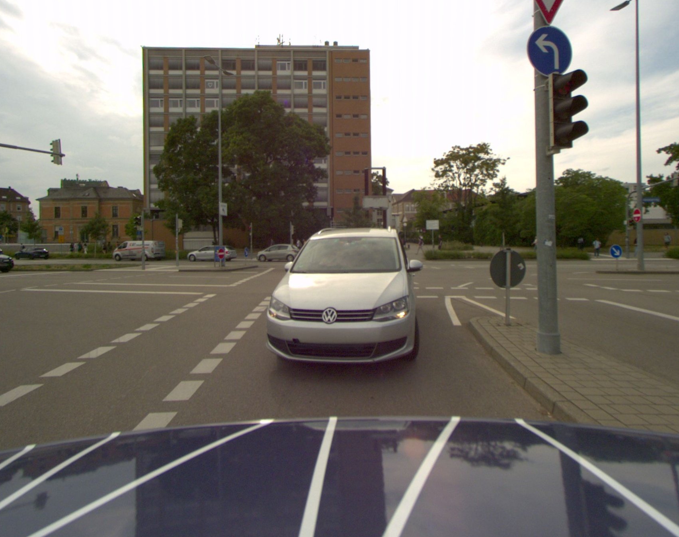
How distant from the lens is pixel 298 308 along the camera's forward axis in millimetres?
4162

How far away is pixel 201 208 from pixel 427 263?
27.3m

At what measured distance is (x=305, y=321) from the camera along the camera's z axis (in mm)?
4022

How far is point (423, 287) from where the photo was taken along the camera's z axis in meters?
12.3

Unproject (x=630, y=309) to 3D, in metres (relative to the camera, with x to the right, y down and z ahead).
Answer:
(6.44, 0.88, 8.25)

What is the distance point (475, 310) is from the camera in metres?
8.31

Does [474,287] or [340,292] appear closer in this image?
[340,292]

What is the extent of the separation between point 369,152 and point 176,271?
5472 cm

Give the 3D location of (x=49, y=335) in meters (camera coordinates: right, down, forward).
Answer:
(-5.37, 1.22, 6.75)

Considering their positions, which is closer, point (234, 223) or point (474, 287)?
point (474, 287)

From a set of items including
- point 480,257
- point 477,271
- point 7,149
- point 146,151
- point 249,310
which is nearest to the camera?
point 249,310

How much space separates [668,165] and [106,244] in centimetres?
6864

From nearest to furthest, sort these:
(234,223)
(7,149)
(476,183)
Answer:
(7,149)
(234,223)
(476,183)

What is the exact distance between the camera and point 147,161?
65.8 metres

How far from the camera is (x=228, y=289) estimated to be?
40.2 ft

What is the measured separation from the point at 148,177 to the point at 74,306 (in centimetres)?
6626

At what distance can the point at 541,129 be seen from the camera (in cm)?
402

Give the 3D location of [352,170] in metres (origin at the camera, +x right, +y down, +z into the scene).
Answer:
(2.32, -18.97, 68.58)

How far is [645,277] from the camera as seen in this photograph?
15.4 meters

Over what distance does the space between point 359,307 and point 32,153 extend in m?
17.7

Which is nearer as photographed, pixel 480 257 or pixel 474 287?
pixel 474 287

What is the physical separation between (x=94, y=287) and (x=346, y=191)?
58.6 metres

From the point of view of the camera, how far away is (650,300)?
31.1ft
